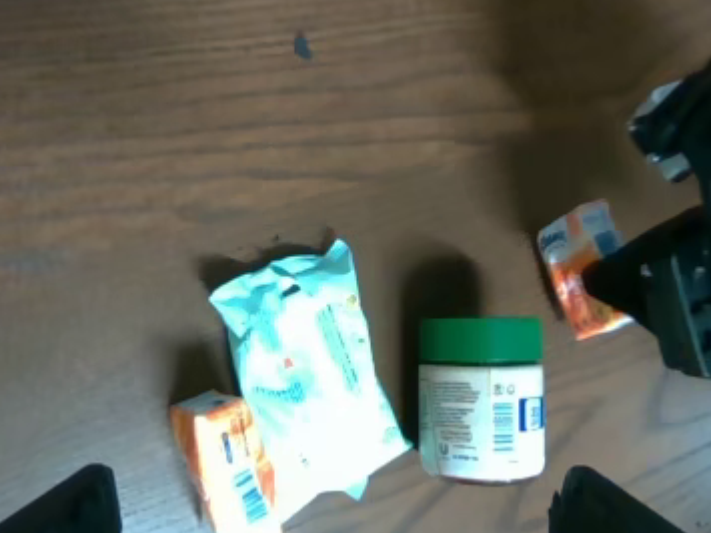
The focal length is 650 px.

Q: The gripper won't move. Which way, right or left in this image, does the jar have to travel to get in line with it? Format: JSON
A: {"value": "left"}
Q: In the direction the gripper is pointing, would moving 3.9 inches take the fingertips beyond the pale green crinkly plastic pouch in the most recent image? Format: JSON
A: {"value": false}
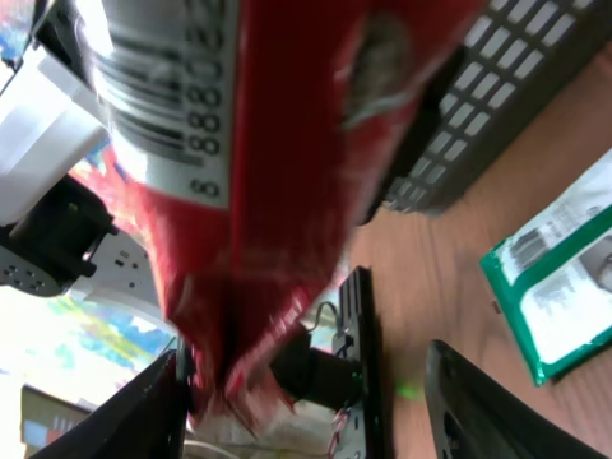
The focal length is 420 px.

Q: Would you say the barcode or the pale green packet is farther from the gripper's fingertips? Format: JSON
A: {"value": "barcode"}
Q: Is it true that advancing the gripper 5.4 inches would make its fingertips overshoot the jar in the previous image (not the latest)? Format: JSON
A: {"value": false}
